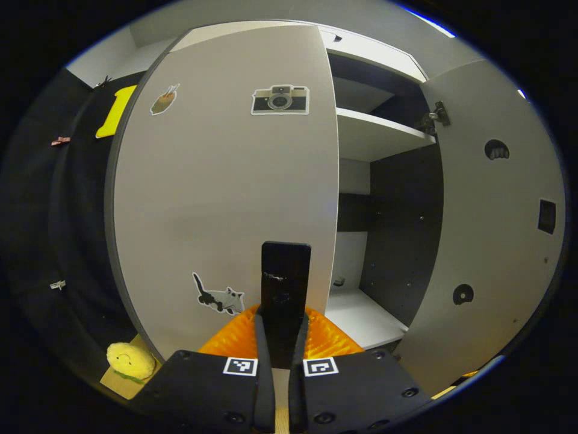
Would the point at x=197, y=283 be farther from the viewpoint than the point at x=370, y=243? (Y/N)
N
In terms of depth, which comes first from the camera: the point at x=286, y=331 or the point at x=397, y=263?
point at x=286, y=331
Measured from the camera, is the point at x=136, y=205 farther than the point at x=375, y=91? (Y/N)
N
